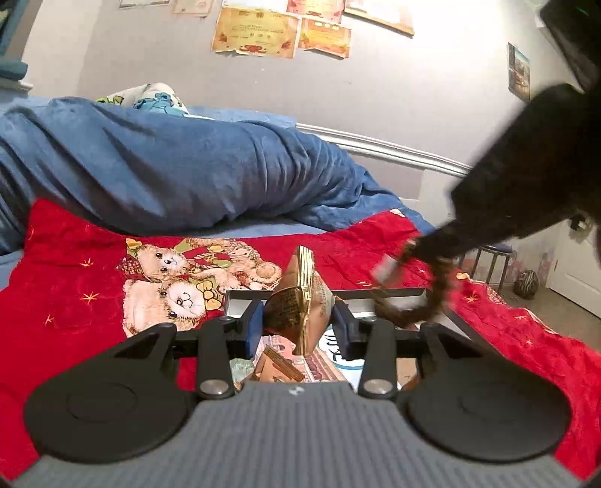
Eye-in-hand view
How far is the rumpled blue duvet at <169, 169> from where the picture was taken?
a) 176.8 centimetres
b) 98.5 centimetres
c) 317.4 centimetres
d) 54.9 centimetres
d
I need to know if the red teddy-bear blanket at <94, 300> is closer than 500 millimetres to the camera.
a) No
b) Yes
b
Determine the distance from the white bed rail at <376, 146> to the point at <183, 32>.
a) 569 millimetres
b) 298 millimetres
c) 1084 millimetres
c
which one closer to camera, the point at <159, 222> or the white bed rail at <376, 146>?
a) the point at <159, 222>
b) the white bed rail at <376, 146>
a
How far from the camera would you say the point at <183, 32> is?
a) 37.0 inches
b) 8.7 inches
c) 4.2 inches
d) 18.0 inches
a
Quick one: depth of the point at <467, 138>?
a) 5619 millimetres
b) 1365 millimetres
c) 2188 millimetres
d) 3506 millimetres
b
